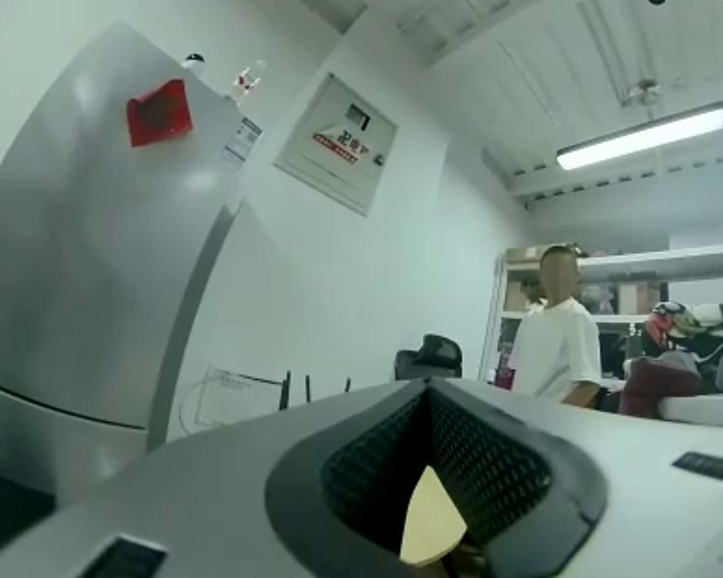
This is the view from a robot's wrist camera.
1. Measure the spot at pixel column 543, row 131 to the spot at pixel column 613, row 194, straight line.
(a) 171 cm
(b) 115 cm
b
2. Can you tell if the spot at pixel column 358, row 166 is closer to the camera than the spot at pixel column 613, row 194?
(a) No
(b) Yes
b
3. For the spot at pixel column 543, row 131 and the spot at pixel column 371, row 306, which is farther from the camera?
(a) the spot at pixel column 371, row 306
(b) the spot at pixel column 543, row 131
b
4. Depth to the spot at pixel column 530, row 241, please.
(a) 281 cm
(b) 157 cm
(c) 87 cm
a
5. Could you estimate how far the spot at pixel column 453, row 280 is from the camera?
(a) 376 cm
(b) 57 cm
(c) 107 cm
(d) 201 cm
d
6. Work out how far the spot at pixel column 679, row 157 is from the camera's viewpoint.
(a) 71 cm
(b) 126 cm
b
